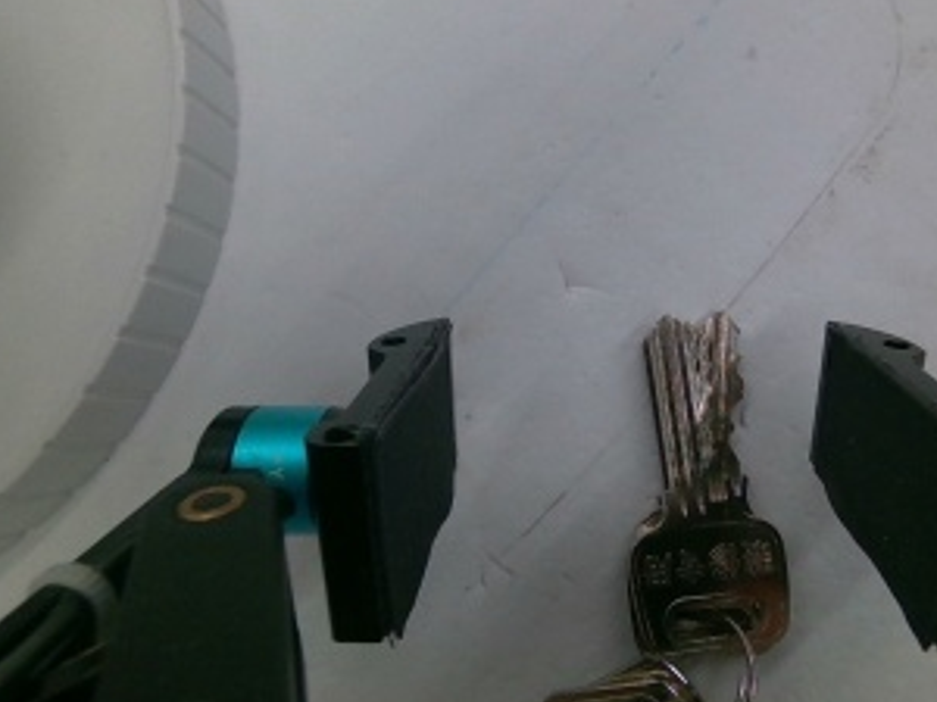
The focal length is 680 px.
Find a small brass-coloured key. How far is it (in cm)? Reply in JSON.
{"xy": [707, 553], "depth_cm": 10.4}
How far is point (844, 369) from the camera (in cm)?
8.8
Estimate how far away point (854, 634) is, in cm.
10.9
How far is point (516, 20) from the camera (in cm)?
12.5
